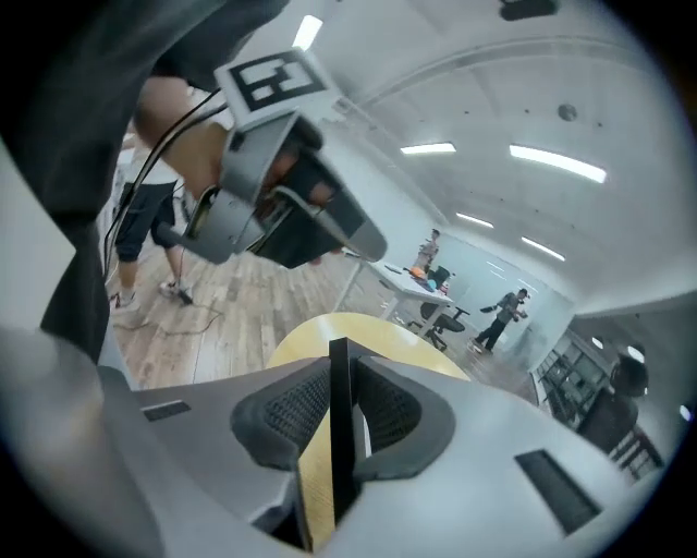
Point x=491, y=359 vs point x=257, y=363: is the first one farther from the camera?
=> Yes
From the camera, how far is point x=225, y=270 (feet)? Just the number.
=> 5.0
Give me the depth of point x=443, y=221. [feet] Just the number.
=> 18.2
Please tell me the depth of point x=206, y=197 as seen from the camera. [feet] Just the number.
=> 0.3
Point x=443, y=187 or point x=197, y=295, which one's closer?
=> point x=197, y=295
